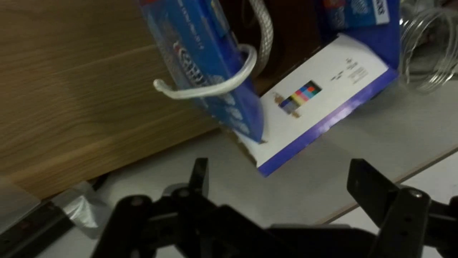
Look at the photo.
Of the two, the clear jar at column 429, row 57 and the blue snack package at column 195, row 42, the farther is the clear jar.
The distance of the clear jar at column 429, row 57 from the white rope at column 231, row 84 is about 44.6 cm.
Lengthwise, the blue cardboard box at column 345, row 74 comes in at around 15.3 cm.
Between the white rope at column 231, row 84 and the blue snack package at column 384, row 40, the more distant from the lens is the blue snack package.
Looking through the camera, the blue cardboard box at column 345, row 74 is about 24.4 cm away.
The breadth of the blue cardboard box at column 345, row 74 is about 6.6 cm.
